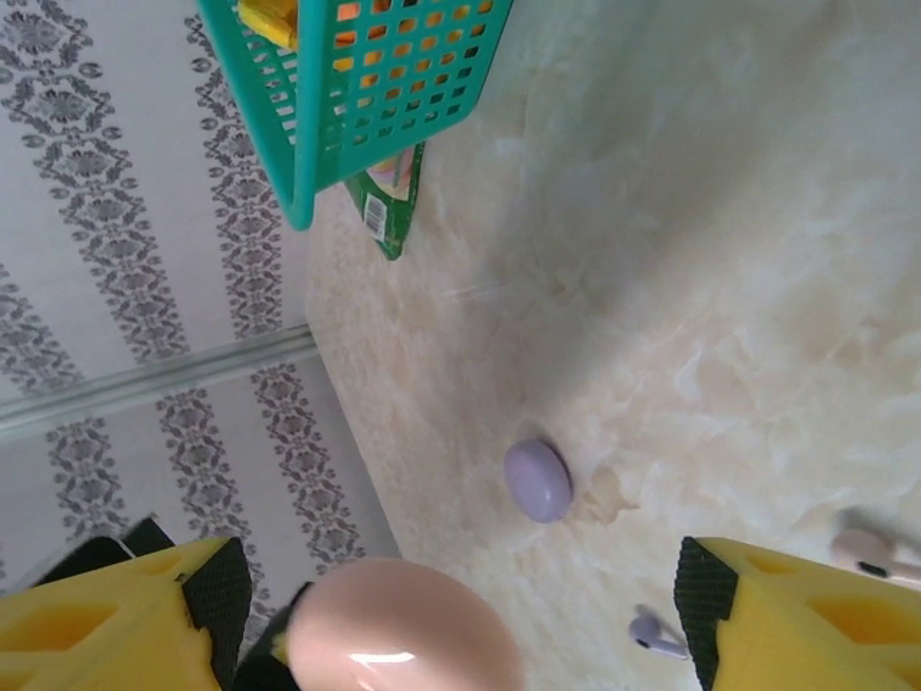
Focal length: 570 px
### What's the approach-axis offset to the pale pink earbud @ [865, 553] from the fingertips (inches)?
About 2.2 in, forward only.

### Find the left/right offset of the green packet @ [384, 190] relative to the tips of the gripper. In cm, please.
Maybe 5.1 cm to the left.

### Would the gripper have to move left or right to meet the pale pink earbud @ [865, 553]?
My answer: right.

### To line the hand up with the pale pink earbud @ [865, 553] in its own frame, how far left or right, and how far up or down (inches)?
Shift 4.8 in to the right and 2.2 in down.

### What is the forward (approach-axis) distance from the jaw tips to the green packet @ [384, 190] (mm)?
The green packet @ [384, 190]: 325 mm.

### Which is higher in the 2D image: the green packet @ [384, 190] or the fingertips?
In the 2D image, the green packet @ [384, 190] appears higher than the fingertips.

